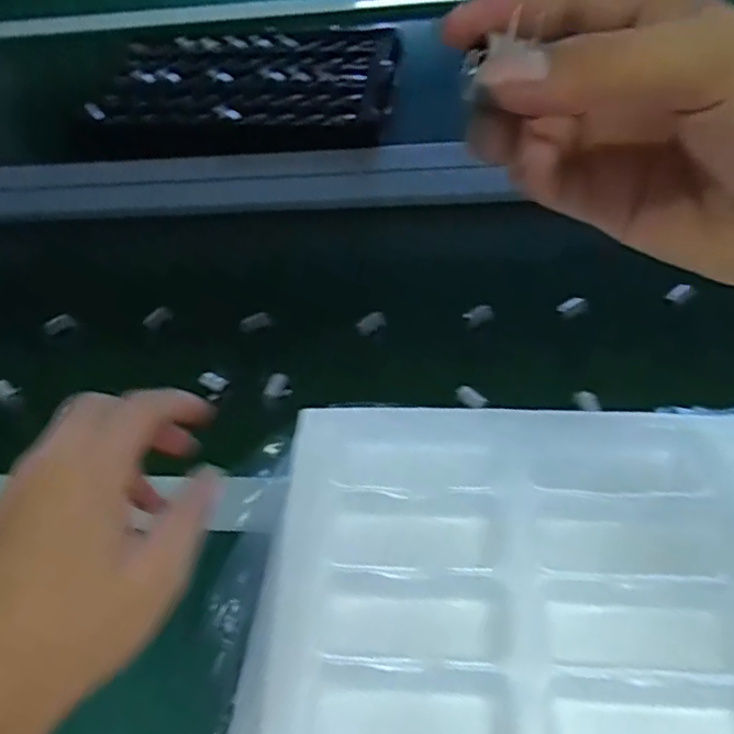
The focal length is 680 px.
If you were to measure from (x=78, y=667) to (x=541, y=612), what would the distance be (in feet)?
0.676

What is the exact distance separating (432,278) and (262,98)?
12.52 inches

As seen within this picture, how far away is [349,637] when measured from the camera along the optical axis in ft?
1.067

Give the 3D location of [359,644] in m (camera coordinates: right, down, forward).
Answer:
(-0.003, 0.133, 0.323)

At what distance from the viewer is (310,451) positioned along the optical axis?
37.5cm

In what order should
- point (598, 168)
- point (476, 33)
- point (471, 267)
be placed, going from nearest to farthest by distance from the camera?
1. point (476, 33)
2. point (598, 168)
3. point (471, 267)

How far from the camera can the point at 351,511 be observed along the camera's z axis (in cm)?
36.0

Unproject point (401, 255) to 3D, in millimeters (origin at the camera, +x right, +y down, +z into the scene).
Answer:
(31, -101, 615)

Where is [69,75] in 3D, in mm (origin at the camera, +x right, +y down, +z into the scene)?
(-421, -414, 960)

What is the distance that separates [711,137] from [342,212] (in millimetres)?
477

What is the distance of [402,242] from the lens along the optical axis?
24.51 inches

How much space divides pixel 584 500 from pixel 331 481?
0.133 metres

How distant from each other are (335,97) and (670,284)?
40.5 cm

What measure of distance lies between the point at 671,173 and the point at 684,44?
0.057 m

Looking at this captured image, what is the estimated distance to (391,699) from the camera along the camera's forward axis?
310 mm

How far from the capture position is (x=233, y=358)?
557 millimetres

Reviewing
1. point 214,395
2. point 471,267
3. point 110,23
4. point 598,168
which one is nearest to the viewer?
point 598,168

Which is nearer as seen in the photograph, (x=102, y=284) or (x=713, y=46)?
(x=713, y=46)

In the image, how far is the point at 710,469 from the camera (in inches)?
13.93

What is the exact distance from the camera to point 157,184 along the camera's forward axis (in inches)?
25.99

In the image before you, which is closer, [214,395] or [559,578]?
[559,578]

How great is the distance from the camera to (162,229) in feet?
2.121

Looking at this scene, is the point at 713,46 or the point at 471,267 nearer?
the point at 713,46
